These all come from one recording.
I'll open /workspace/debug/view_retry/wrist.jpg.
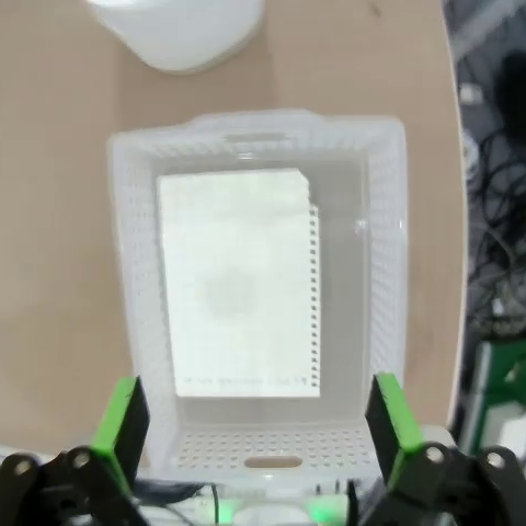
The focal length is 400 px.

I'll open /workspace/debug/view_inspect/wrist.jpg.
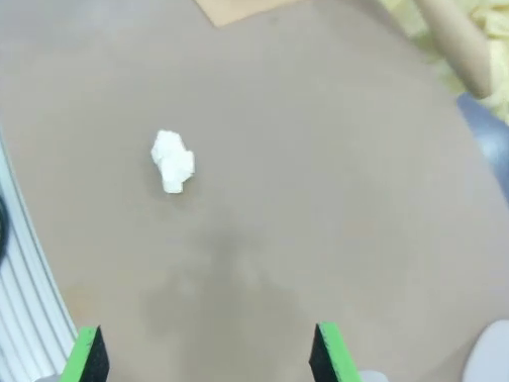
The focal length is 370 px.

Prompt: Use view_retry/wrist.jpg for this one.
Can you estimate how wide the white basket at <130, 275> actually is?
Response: 212 mm.

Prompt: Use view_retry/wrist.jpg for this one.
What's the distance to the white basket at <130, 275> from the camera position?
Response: 288 mm.

